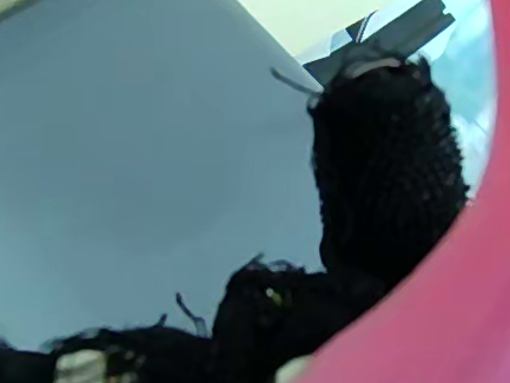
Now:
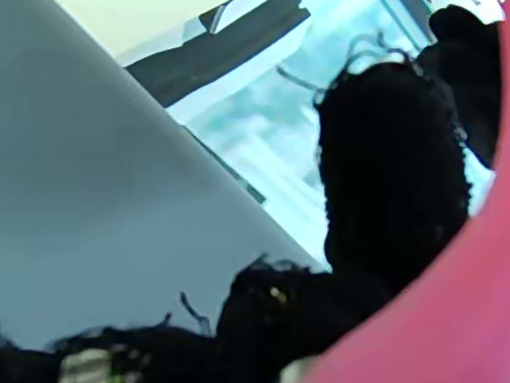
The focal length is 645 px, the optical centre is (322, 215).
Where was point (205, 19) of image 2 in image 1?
[351, 30]
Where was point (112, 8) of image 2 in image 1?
[278, 23]
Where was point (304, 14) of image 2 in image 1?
[448, 19]
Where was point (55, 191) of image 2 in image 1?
[263, 192]
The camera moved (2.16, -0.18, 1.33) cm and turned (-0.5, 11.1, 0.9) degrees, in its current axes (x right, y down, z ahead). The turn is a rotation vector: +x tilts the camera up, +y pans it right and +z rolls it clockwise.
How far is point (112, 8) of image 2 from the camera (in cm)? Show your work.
Match in image 1: (278, 23)
Lens distortion: small
With the camera's turn undone = (278, 23) rotated by (0.5, -11.1, -0.9) degrees = (146, 12)
Disparity in x = 146 - 112 = 34 px
Pixels from centre = 146 - 322 = -176 px
Depth = (focal length * move right - pixels from centre * move ahead) / disparity = (645 * 2.16 - (-176) * 1.33) / 34 = (1393.2 - (-234.08)) / 34 = 1627.28 / 34 = 47.9 cm
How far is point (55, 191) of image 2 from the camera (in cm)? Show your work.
Match in image 1: (263, 192)
Lens distortion: small
With the camera's turn undone = (263, 192) rotated by (0.5, -11.1, -0.9) degrees = (133, 187)
Disparity in x = 133 - 55 = 78 px
Pixels from centre = 133 - 322 = -189 px
Depth = (focal length * move right - pixels from centre * move ahead) / disparity = (645 * 2.16 - (-189) * 1.33) / 78 = (1393.2 - (-251.37)) / 78 = 1644.57 / 78 = 21.1 cm
